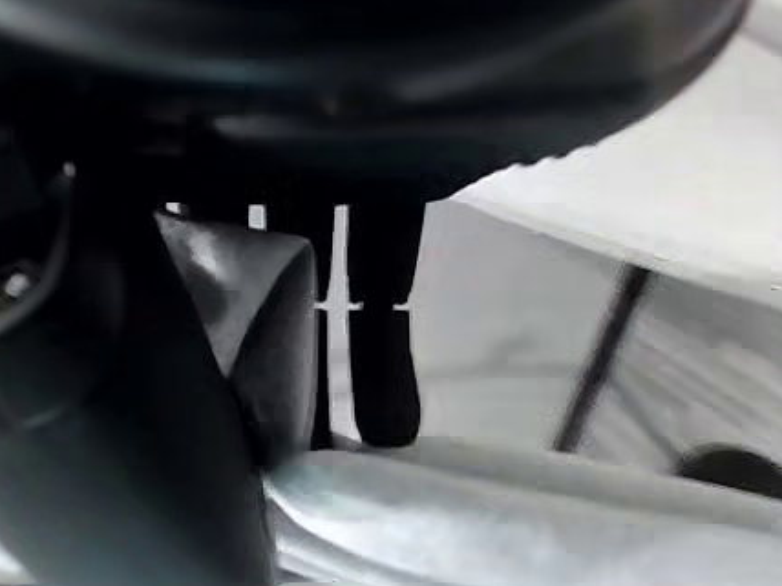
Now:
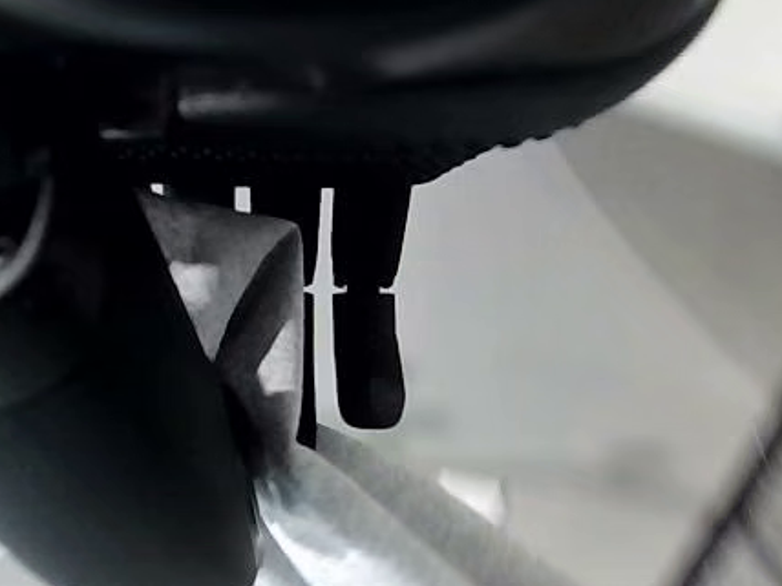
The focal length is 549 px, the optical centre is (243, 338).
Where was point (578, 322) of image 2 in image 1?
[446, 252]
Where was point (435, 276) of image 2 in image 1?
hidden
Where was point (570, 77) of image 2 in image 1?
on the gripper
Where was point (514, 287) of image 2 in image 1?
hidden
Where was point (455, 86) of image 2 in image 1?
on the gripper
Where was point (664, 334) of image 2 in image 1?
[514, 250]
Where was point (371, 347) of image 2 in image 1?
moved
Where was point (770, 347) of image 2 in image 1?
[599, 244]
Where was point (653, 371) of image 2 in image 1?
[512, 279]
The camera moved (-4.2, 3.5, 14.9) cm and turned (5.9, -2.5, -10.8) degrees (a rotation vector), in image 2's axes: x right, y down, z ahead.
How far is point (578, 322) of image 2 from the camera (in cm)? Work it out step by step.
In image 1: (446, 252)
Lens distortion: small
Corrected for the turn = (446, 252) rotated by (-5.9, 2.5, 10.8) degrees = (479, 350)
Disparity in x = 479 - 578 = -99 px
Pixels from centre = 479 - 243 = 236 px
Depth = (focal length * move right - pixels from centre * move ahead) / disparity = (549 * (-4.2) - 236 * 14.9) / (-99) = (-2305.8 - 3516.4) / (-99) = -5822.2 / (-99) = 58.8 cm
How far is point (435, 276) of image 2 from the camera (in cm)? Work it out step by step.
In image 1: hidden, so can't triangulate
Estimated depth ≈ 58.2 cm
